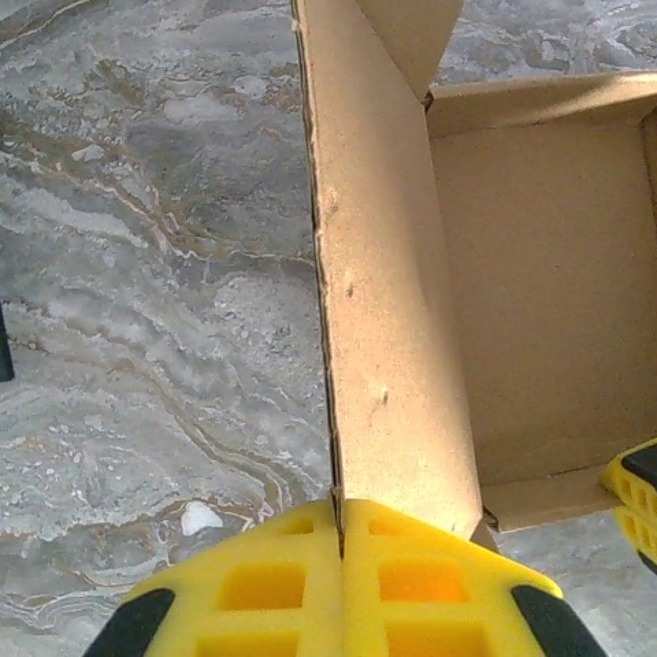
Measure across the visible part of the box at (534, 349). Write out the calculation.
Physical span ≈ 20.4 cm
Endpoints: (511, 81), (549, 520)
Span in the image = sqrt((549 - 511)^2 + (520 - 81)^2) = 441 px
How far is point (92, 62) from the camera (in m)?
0.284
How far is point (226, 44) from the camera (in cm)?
28.9
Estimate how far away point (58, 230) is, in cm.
28.3
